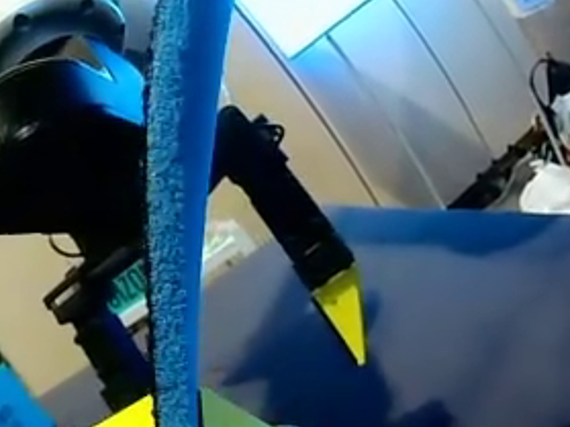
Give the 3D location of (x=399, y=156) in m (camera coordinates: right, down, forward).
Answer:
(0.620, -0.301, 2.249)

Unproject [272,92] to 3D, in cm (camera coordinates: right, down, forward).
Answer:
(-4.5, -58.9, 206.9)

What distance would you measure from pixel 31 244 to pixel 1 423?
6.444ft

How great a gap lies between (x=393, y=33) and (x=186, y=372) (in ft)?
7.980

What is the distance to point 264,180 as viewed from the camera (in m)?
0.171

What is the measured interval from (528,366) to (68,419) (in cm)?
65.5

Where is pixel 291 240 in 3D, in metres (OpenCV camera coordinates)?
(0.002, 0.010, 0.167)

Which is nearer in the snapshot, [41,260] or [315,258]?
[315,258]

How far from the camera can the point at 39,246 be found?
6.990 feet

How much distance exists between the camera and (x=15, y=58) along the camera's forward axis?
0.547 feet

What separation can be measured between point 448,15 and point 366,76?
2.357 ft

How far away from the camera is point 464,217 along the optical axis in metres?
0.445

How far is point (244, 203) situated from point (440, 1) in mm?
1665

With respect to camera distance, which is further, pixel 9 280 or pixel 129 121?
pixel 9 280

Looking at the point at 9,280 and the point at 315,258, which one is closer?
the point at 315,258

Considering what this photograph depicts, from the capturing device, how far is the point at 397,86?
7.279 feet

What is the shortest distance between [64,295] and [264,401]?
235 mm

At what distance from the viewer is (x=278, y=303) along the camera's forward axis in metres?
0.573

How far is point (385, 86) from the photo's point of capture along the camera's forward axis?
2203 mm

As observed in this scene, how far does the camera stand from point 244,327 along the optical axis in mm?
559

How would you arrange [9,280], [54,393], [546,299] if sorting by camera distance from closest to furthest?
[546,299], [54,393], [9,280]

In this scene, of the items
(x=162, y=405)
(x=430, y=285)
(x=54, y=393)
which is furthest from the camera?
(x=54, y=393)

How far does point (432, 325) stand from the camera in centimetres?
31.6
